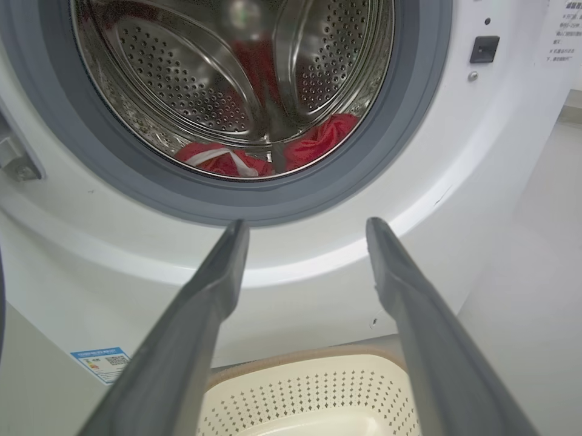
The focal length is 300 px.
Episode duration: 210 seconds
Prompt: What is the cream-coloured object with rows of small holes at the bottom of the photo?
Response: A plastic laundry basket

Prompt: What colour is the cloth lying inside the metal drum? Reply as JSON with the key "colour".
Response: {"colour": "red"}

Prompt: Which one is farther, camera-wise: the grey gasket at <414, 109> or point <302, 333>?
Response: point <302, 333>

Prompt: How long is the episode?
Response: The episode is 210 seconds long.

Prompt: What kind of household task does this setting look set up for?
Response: Doing laundry

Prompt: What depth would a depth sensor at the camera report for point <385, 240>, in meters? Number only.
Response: 0.092

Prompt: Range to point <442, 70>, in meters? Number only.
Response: 0.257

